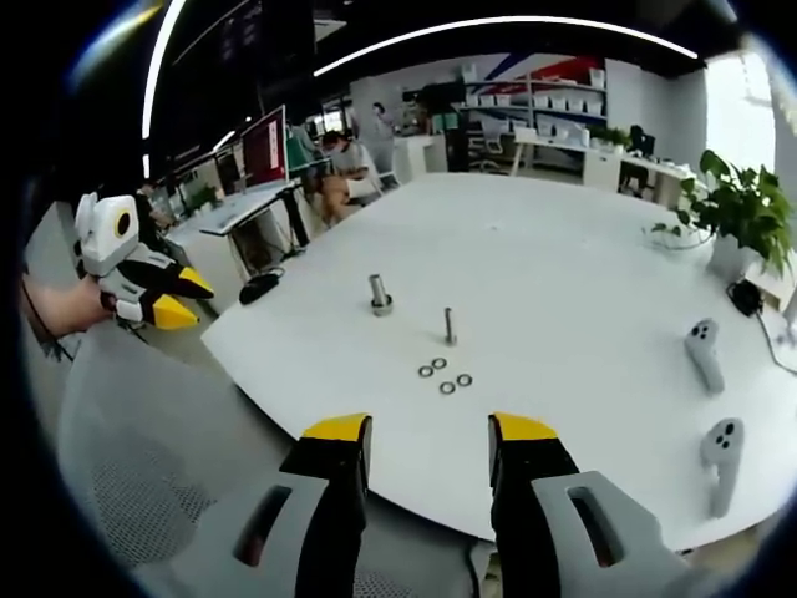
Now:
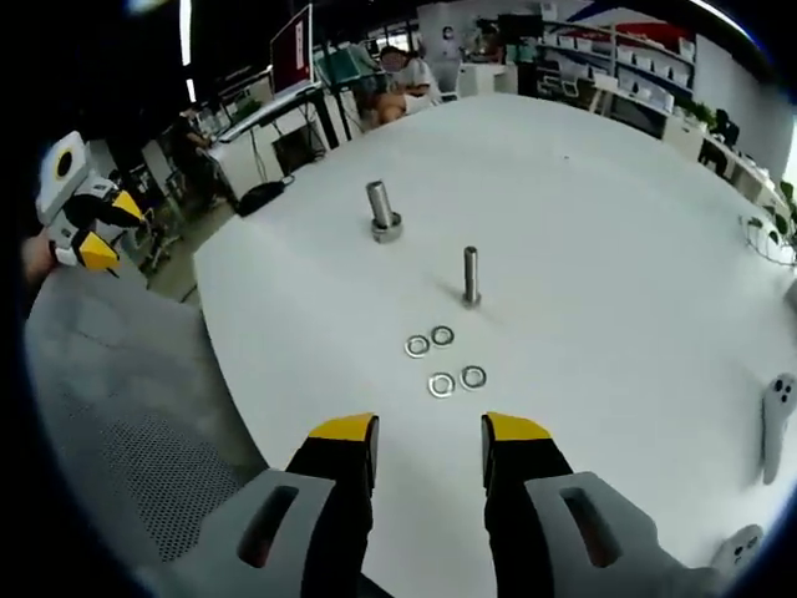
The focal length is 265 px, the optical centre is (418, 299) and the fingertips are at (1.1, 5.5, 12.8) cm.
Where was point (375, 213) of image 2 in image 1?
[374, 297]
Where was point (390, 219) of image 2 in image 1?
[385, 300]
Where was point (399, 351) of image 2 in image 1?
[414, 377]
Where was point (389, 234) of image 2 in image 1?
[385, 310]
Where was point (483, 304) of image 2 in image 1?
[459, 341]
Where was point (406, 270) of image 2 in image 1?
[403, 330]
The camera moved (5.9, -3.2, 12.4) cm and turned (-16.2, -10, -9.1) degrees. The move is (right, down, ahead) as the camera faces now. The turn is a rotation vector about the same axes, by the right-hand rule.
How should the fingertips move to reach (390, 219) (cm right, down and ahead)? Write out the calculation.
In image 1: (385, 300)
Lens distortion: small
Corrected for the turn = (385, 300) rotated by (16.2, 10, 9.1) degrees = (438, 222)
Parallax in x = 438 - 390 = 48 px
Pixels from centre = 438 - 418 = 20 px
Depth = (focal length × move right - pixels from centre × move ahead) / parallax = (265 × 5.9 - 20 × 12.4) / 48 = (1563.5 - 248) / 48 = 1315.5 / 48 = 27.4 cm
Right of the camera ≈ -3.0 cm
Down from the camera ≈ -8.6 cm
From the fingertips = (right, down, depth) - fingertips = (-3.0, -8.6, 27.4) - (1.1, 5.5, 12.8) = (-4.1, -14.1, 14.6) cm
Would closing now pinch that exact spot? no
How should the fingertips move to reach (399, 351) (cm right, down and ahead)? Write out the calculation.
In image 1: (414, 377)
Lens distortion: small
Corrected for the turn = (414, 377) rotated by (16.2, 10, 9.1) degrees = (454, 302)
Parallax in x = 454 - 399 = 55 px
Pixels from centre = 454 - 418 = 36 px
Depth = (focal length × move right - pixels from centre × move ahead) / parallax = (265 × 5.9 - 36 × 12.4) / 55 = (1563.5 - 446.4) / 55 = 1117.1 / 55 = 20.3 cm
Right of the camera = (x - centre x) × depth / focal length = (399 - 418) × 20.3 / 265 = -1.5 cm
Down from the camera = (y - centre y) × depth / focal length = (351 - 299) × 20.3 / 265 = 4.0 cm
From the fingertips = (right, down, depth) - fingertips = (-1.5, 4.0, 20.3) - (1.1, 5.5, 12.8) = (-2.6, -1.5, 7.5) cm
Would closing now pinch that exact spot? no
